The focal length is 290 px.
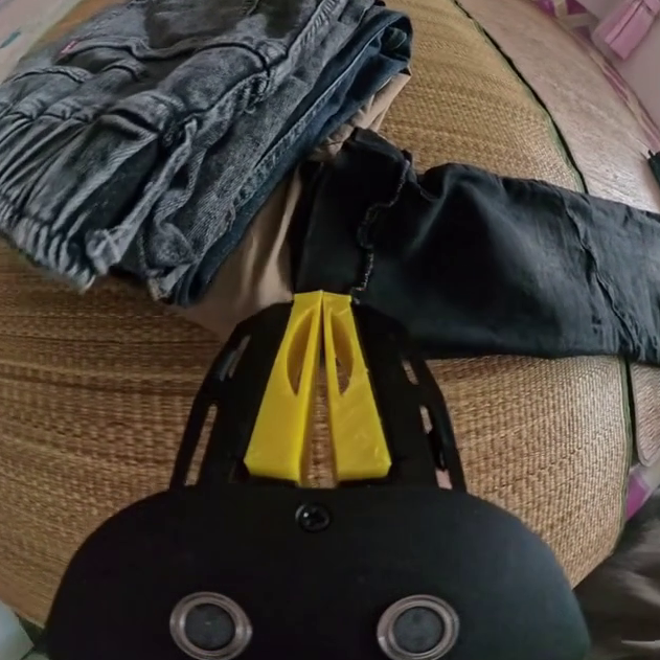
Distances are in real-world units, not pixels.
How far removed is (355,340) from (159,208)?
9.7 centimetres

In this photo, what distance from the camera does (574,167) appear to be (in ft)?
1.06

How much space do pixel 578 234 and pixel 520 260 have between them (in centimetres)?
15.2

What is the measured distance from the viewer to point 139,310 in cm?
19.6

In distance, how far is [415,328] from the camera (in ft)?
0.71

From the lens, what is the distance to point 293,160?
0.19 meters

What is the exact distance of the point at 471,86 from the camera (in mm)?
305

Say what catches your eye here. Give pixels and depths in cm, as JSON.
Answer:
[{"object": "woven mat", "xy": [80, 408], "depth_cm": 18.4}]

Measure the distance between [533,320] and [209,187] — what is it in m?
0.28

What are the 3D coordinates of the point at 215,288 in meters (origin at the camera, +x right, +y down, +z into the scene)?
(-0.073, -0.026, 0.178)

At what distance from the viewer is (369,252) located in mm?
211

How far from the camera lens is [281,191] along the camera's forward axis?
194 millimetres

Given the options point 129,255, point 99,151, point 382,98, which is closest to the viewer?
point 99,151

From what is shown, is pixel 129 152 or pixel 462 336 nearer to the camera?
pixel 129 152

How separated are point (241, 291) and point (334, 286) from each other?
0.07 meters

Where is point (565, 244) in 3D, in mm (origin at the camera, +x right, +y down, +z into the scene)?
(278, -91, 270)

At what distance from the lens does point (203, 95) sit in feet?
0.28

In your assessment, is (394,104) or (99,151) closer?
(99,151)
